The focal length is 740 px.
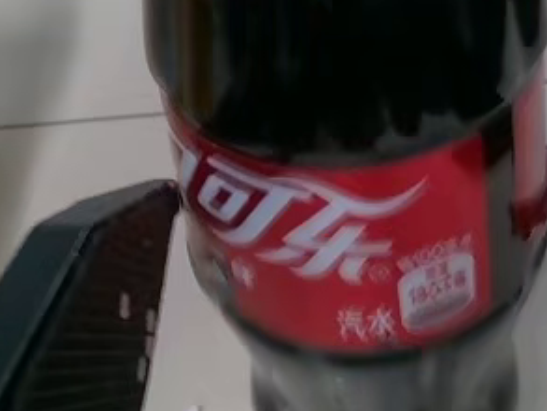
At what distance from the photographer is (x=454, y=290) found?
98 millimetres

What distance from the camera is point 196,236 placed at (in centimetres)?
10.6

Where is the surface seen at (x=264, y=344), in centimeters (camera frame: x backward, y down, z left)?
(-10.8, 2.0, 0.1)

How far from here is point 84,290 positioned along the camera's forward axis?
0.072m

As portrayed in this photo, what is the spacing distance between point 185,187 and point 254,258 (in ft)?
0.047

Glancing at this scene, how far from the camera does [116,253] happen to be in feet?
0.261

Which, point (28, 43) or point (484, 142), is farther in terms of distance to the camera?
point (28, 43)

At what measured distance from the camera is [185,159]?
98mm

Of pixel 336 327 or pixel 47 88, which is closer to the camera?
pixel 336 327

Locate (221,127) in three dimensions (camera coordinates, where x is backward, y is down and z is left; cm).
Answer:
(-8.8, -0.9, 0.6)

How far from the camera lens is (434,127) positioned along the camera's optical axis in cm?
8.3

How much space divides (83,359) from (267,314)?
0.115 feet

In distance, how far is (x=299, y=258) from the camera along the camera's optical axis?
0.093 metres

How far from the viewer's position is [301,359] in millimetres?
107

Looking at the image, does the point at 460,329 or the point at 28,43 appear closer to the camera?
the point at 460,329

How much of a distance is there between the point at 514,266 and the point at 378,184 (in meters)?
0.036

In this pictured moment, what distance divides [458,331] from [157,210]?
0.045 metres

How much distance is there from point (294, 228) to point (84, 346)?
0.097 feet

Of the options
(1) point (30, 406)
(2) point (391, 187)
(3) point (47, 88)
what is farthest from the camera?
(3) point (47, 88)

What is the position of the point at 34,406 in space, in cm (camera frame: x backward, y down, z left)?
(-6.3, 1.7, 2.0)

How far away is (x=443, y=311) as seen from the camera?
100 mm

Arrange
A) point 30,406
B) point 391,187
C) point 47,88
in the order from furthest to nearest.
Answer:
point 47,88
point 391,187
point 30,406

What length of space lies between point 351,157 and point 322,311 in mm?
25
